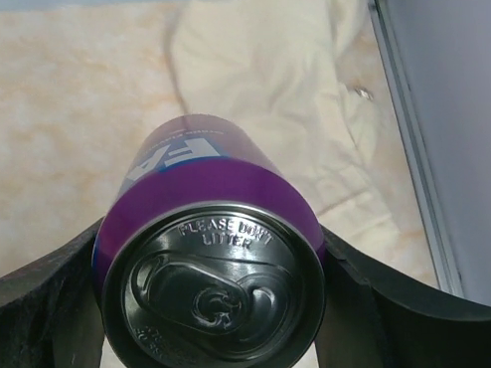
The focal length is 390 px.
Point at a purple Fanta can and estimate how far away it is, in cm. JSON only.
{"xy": [209, 282], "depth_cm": 9.0}
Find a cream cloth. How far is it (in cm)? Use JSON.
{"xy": [253, 56], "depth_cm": 42.0}
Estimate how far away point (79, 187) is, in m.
0.424
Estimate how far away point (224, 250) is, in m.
0.091
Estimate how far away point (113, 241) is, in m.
0.095
